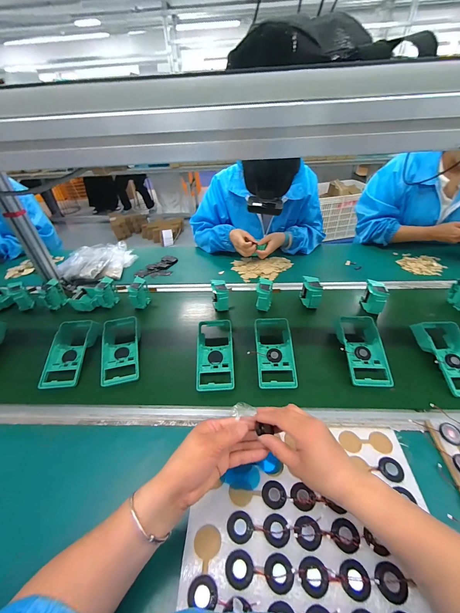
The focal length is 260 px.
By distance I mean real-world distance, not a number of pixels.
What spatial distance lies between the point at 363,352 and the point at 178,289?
56.1cm

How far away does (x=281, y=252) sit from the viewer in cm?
103.5

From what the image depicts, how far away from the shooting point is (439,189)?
91.7cm

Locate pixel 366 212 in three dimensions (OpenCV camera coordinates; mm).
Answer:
(567, -390, 1058)

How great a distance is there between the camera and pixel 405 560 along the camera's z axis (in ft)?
0.85

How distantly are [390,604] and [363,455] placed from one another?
0.16 meters

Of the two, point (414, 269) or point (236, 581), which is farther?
point (414, 269)

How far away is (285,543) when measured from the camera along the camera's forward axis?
1.085ft

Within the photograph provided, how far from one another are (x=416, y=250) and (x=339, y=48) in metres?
0.94

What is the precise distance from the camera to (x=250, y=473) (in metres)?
0.39

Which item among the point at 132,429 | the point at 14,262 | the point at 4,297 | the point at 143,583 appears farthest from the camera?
the point at 14,262

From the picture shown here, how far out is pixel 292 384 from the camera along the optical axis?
0.54 metres

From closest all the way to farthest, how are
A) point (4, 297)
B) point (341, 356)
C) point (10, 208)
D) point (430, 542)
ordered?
point (430, 542) → point (341, 356) → point (10, 208) → point (4, 297)

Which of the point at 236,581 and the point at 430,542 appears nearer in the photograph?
the point at 430,542

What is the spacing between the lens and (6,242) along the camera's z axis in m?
1.12

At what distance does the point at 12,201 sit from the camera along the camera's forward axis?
701 mm

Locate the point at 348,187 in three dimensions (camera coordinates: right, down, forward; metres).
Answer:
(1.149, -1.154, 2.470)

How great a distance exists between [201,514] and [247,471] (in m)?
0.09

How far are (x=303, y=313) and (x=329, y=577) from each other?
556 mm

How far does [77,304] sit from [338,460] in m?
0.80

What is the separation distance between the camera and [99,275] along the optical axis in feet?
2.92

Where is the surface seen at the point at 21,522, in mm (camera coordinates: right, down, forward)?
(-342, 355, 422)

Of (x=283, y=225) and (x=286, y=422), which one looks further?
(x=283, y=225)
